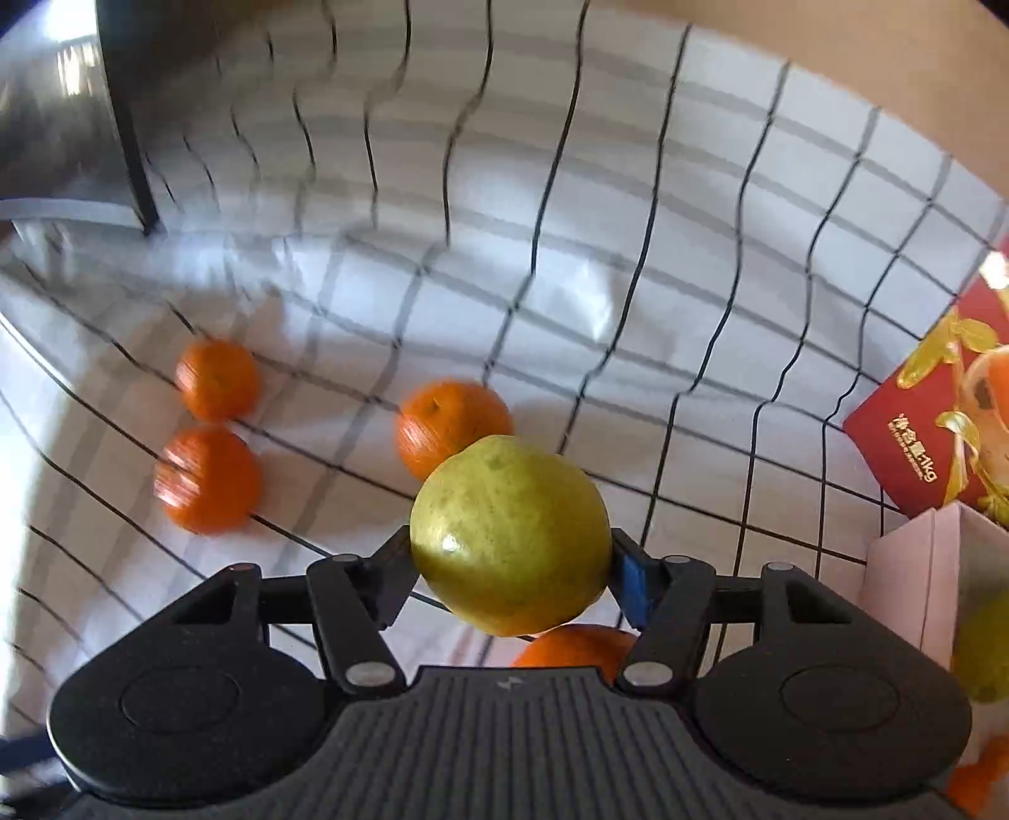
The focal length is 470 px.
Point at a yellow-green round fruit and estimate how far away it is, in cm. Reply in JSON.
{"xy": [509, 528], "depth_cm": 10.4}
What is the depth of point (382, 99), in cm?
18.4
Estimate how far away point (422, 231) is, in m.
0.213
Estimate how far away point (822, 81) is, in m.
0.130
